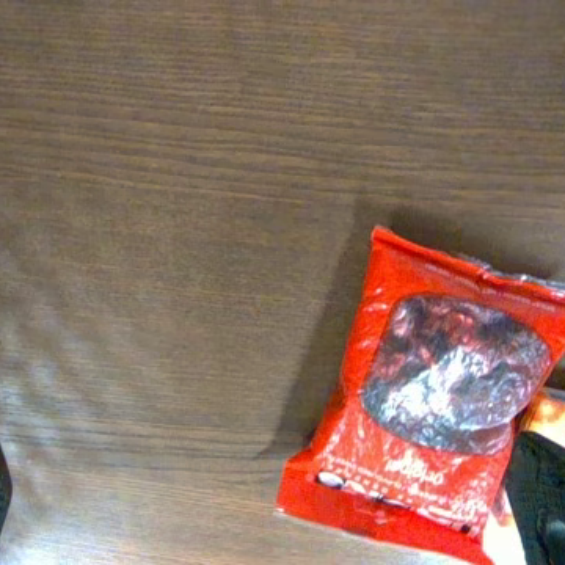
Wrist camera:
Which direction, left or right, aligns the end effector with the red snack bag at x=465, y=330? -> I'm going with right.
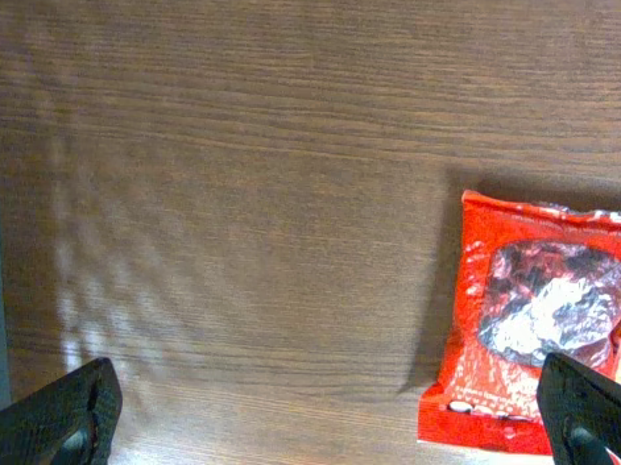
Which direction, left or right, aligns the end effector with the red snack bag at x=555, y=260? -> I'm going with right.
